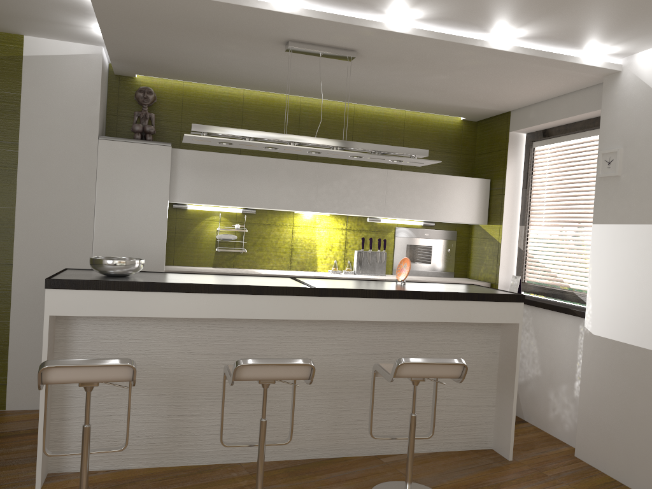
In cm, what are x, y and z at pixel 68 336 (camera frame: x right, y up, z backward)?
(-147, -52, -321)

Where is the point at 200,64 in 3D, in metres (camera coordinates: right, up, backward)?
(-0.95, 1.36, -4.26)

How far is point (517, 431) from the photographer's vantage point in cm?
444

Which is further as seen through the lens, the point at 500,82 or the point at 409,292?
the point at 500,82

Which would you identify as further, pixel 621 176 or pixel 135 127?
pixel 135 127

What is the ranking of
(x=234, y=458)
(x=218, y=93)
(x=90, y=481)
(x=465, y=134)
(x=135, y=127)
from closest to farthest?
1. (x=90, y=481)
2. (x=234, y=458)
3. (x=135, y=127)
4. (x=218, y=93)
5. (x=465, y=134)

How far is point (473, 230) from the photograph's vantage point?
5.65m

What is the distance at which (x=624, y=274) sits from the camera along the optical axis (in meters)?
3.65

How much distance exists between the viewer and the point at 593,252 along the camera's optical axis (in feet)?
12.9

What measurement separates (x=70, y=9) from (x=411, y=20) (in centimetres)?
210

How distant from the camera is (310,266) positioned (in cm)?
526

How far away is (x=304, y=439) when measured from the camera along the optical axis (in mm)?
3633

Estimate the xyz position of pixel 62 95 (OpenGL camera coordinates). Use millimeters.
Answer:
(-1958, 1108, -4188)

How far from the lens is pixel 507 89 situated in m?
4.40

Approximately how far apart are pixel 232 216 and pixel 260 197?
420 mm

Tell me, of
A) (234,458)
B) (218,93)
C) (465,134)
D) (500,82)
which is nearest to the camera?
(234,458)

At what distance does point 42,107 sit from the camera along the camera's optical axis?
415 cm

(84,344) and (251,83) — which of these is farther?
(251,83)

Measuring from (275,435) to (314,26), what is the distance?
2511 mm

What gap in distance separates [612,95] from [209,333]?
310 centimetres

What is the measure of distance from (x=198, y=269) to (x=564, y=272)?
9.96 ft

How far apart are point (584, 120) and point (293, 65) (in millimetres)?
2321

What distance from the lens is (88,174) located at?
4.26m
